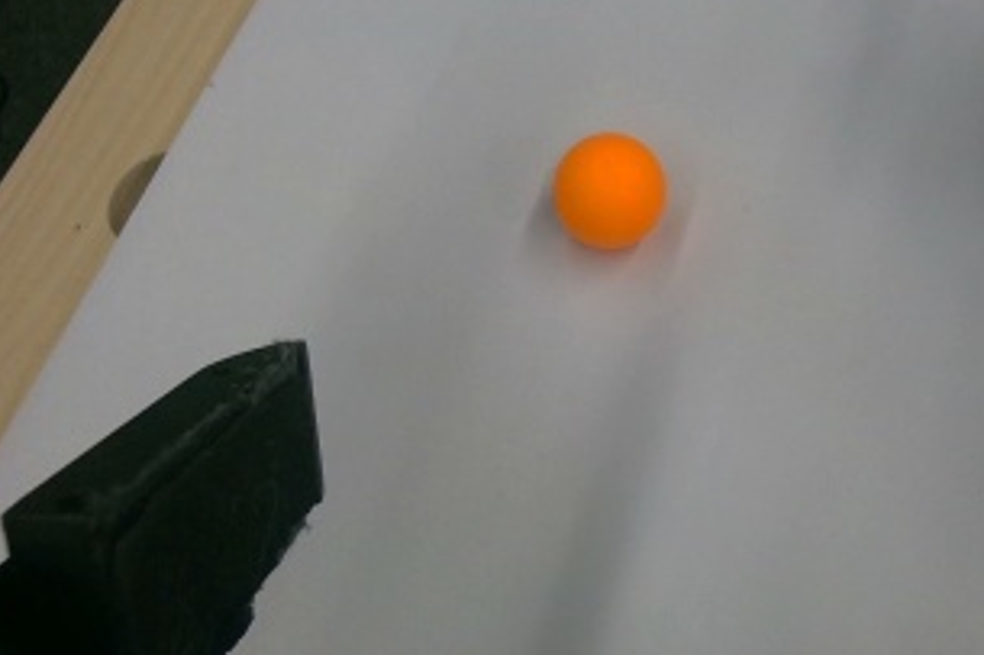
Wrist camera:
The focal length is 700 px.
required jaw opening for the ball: 1.6 inches
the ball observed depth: 9.2 inches
